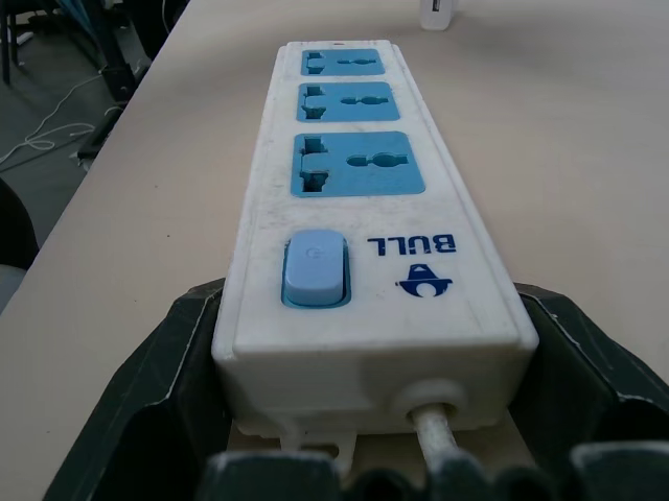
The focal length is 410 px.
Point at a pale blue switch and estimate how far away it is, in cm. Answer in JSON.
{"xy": [315, 281], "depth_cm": 7.2}
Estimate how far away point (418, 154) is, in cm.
11.2
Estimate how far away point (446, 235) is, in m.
0.085
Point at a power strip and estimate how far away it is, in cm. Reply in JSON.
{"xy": [372, 307], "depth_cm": 7.2}
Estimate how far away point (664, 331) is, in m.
0.111
